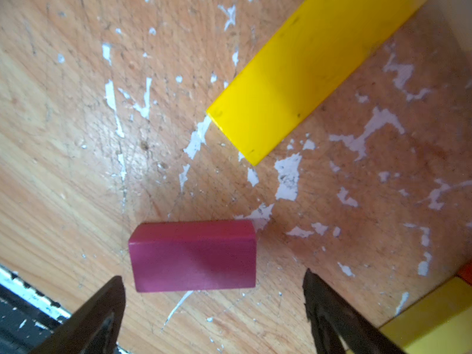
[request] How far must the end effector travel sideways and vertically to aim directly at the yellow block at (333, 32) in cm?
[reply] Right by 4.1 cm, up by 9.8 cm
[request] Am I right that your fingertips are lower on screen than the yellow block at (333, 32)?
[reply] Yes
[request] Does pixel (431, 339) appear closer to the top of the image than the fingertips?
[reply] No
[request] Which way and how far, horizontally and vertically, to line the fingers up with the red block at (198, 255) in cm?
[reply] Left by 0.9 cm, up by 1.5 cm
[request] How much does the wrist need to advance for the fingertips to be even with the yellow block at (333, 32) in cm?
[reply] 2.1 cm
